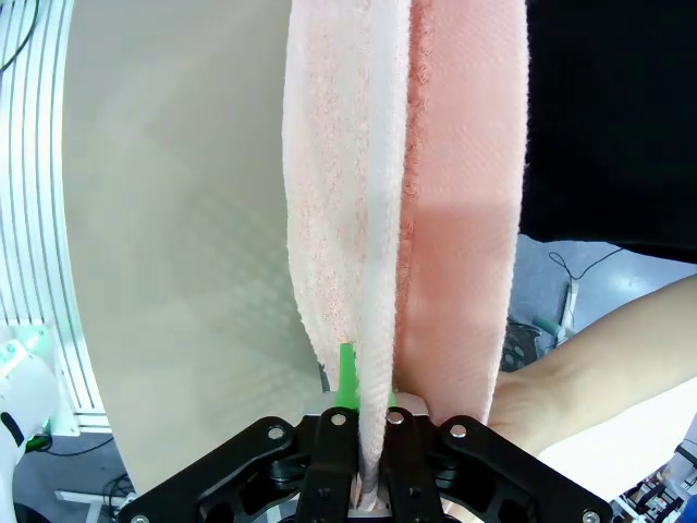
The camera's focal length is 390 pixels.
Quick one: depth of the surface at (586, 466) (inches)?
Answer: 34.2 inches
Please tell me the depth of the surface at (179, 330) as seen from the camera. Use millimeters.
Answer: 483 millimeters
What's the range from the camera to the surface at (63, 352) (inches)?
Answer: 22.7 inches
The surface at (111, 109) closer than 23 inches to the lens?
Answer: yes
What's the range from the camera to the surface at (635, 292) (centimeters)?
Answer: 206.4 centimeters
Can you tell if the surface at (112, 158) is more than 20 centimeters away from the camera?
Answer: yes
